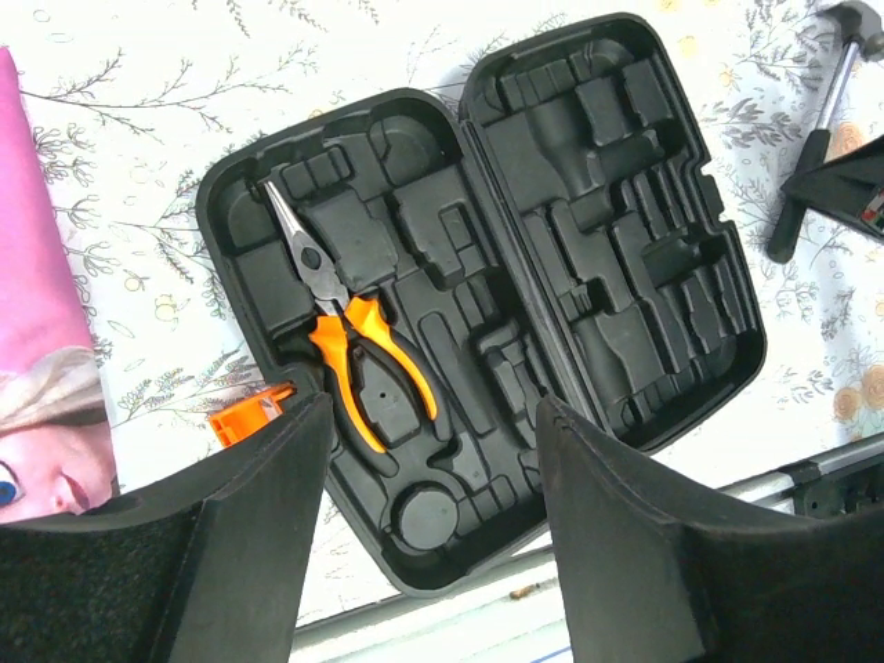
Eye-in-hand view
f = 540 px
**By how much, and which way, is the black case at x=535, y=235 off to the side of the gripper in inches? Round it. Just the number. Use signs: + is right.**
2

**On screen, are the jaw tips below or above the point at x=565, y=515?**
above

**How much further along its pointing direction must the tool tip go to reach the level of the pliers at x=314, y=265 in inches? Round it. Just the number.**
5

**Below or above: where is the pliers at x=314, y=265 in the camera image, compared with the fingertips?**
above

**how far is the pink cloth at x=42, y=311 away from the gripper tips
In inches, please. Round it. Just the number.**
8

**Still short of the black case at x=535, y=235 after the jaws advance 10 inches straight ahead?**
no

